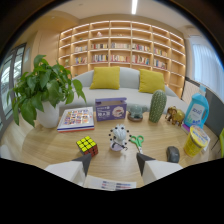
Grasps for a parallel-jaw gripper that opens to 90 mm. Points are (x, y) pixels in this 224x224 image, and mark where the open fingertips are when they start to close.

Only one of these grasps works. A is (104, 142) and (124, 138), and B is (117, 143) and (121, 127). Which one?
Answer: B

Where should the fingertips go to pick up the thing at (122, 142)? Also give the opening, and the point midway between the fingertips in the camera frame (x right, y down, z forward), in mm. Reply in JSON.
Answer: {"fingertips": [[110, 136], [129, 132]], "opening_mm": 68, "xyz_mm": [29, 74, 288]}

